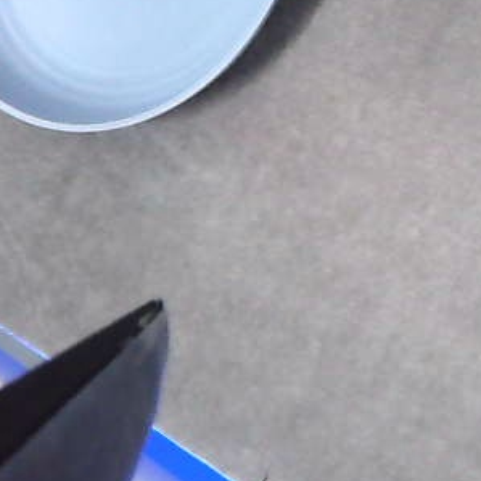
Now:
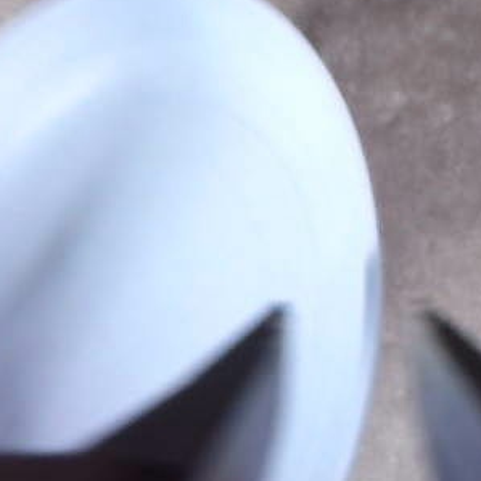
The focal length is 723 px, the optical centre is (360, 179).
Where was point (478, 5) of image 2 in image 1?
out of view
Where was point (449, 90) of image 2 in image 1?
out of view
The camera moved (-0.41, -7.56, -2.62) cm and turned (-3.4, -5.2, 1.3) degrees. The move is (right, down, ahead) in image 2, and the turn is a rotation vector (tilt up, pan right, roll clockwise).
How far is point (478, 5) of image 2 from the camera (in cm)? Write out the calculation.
In image 1: out of view, so can't triangulate
Depth by eye ≈ 31.1 cm
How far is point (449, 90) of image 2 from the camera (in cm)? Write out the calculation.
In image 1: out of view, so can't triangulate
Depth by eye ≈ 31.7 cm
